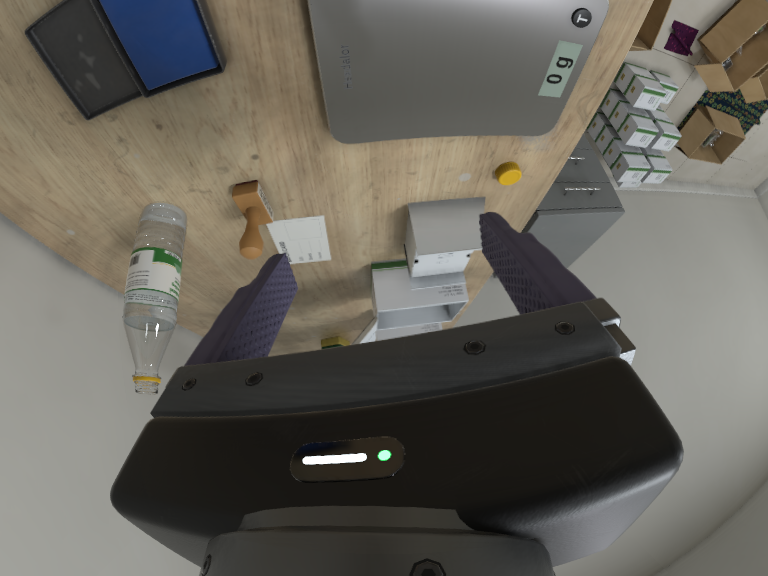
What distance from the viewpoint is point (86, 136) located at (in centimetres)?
20.9

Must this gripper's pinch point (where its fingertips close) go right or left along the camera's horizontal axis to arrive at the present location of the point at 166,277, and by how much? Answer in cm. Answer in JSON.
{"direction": "left", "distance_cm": 22.8}

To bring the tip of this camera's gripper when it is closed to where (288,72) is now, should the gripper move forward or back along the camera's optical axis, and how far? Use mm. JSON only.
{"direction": "forward", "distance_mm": 35}

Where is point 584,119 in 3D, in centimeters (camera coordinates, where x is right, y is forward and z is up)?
(21.7, 29.1, 18.2)

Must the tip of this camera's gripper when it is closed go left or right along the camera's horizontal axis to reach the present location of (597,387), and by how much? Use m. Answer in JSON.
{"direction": "right", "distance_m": 0.037}

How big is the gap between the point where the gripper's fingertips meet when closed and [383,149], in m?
0.182

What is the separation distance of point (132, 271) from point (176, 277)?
51mm

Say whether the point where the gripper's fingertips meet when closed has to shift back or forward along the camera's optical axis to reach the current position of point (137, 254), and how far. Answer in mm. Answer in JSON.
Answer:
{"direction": "forward", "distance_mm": 111}

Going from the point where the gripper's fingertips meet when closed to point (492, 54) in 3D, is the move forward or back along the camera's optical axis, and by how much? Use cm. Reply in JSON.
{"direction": "forward", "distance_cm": 2.0}

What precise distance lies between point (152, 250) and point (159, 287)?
0.140ft

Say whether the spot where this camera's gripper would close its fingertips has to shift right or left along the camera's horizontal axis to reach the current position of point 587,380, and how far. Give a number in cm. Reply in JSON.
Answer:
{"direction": "right", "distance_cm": 3.6}

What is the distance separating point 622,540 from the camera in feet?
3.472

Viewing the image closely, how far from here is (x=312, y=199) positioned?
38.3cm

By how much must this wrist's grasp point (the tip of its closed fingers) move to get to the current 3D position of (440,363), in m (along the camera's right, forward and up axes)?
(0.011, -0.118, -0.035)

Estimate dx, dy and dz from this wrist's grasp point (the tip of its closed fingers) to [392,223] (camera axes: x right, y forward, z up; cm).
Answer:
(1.2, 27.4, 6.9)

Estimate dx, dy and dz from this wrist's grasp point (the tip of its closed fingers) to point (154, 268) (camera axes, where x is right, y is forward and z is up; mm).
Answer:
(-239, 112, 1)

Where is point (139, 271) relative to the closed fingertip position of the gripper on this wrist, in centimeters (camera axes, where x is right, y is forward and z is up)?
(-25.4, 10.3, -0.3)

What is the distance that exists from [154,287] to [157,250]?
0.042m

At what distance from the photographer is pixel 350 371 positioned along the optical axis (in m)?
0.070

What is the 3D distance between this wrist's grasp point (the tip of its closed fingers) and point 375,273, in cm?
37.2
